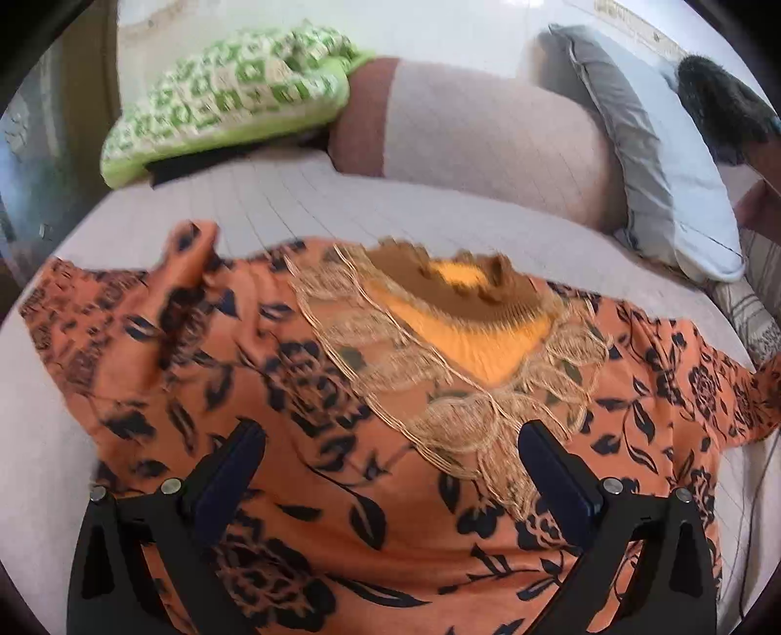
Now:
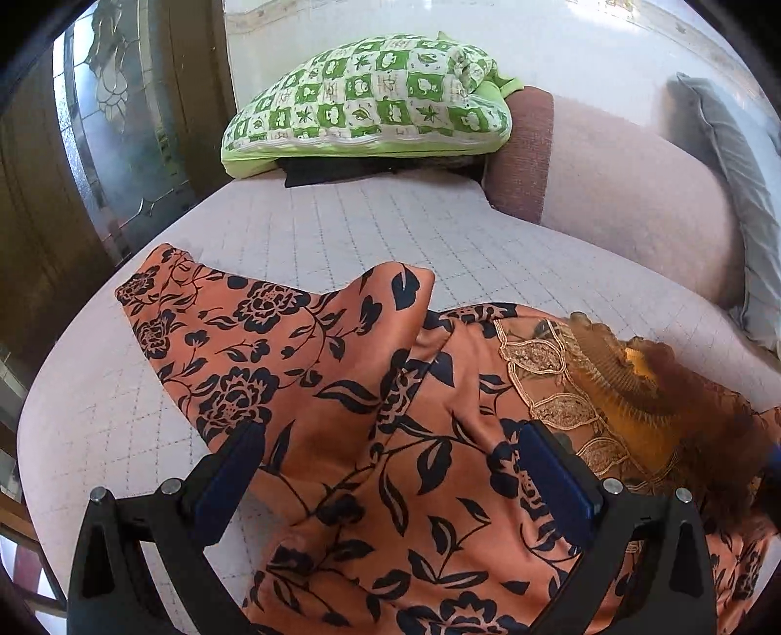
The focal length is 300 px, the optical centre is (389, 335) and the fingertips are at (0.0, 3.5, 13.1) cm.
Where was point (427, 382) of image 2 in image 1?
[218, 318]
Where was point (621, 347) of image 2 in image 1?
[433, 261]
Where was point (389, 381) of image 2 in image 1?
[170, 316]
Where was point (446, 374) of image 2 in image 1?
[231, 308]
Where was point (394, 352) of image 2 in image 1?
[172, 289]
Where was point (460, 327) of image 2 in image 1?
[243, 265]
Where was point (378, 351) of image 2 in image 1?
[159, 291]
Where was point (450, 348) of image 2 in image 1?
[233, 284]
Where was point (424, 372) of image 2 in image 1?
[213, 310]
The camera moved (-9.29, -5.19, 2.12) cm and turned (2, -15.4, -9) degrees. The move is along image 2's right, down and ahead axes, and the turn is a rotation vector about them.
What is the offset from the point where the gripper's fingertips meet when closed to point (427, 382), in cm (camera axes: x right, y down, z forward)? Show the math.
In image 1: (218, 318)
Lens distortion: too large to triangulate
Estimated depth ≈ 19.9 cm
Right of the camera = (x - centre x) · depth / focal length = (427 - 389) · 19.9 / 300 = 2.5 cm
Down from the camera = (y - centre y) · depth / focal length = (382 - 335) · 19.9 / 300 = 3.1 cm
Offset = (right, down, depth) - fingertips = (2.5, 3.1, 19.9) - (0.0, 3.5, 13.1) = (2.5, -0.4, 6.8) cm
Between the fingers? no
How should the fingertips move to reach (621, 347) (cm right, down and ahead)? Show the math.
In image 1: (433, 261)
Lens distortion: too large to triangulate
Estimated depth ≈ 19.1 cm
Right of the camera ≈ 18.9 cm
Down from the camera ≈ 1.0 cm
Offset = (right, down, depth) - fingertips = (18.9, 1.0, 19.1) - (0.0, 3.5, 13.1) = (18.9, -2.5, 6.0) cm
Between the fingers? no
